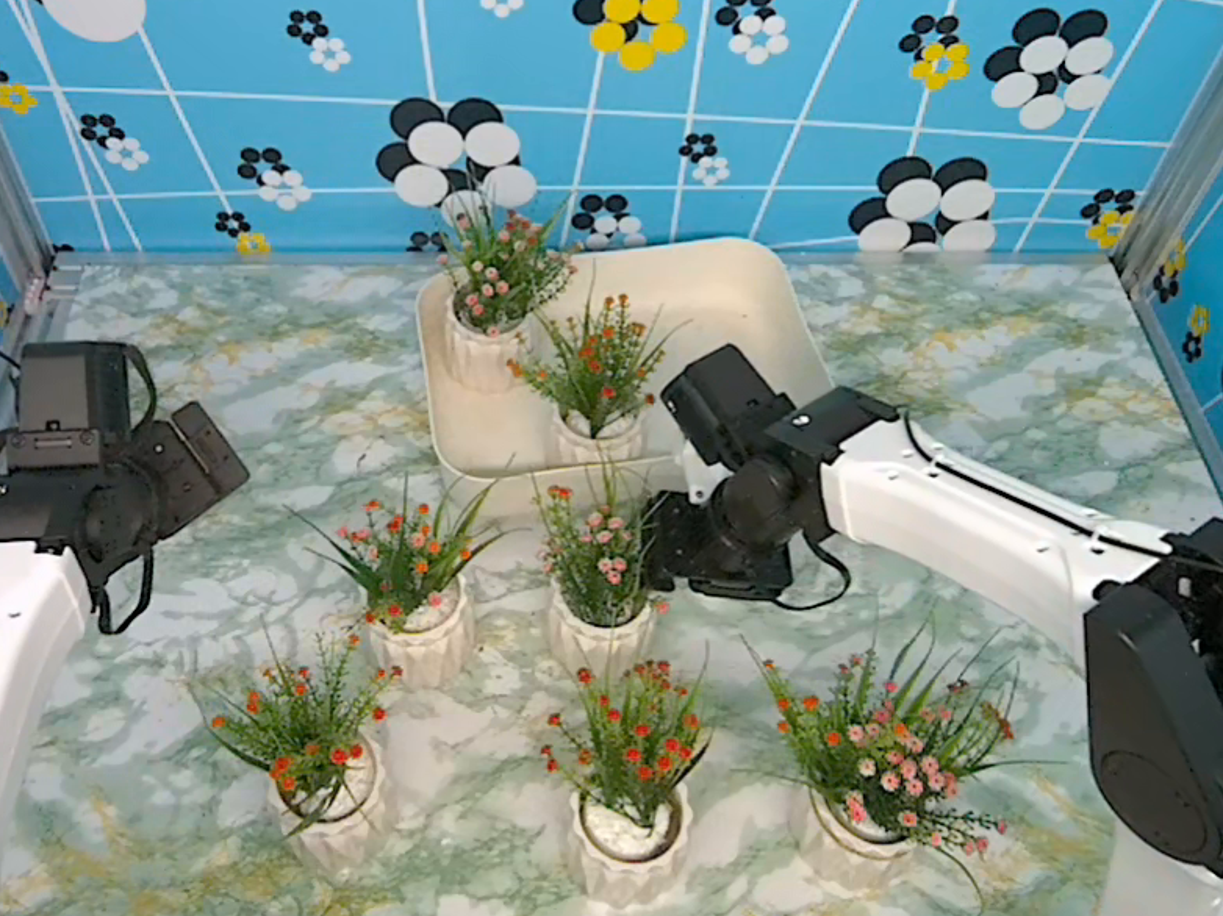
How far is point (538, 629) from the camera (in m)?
0.965
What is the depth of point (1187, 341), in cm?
117.8
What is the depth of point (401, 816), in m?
0.866
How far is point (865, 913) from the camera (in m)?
0.825
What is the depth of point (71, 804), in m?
0.870
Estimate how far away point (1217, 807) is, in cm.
48.2
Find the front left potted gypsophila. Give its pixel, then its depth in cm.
(318, 730), 78.7 cm
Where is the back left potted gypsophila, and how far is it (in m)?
(501, 269), 1.021 m
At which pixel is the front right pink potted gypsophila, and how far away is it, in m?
(895, 758), 0.735 m
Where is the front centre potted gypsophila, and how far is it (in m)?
(624, 752), 0.737 m
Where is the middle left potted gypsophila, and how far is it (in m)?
(410, 561), 0.851 m
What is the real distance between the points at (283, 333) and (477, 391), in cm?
22.0
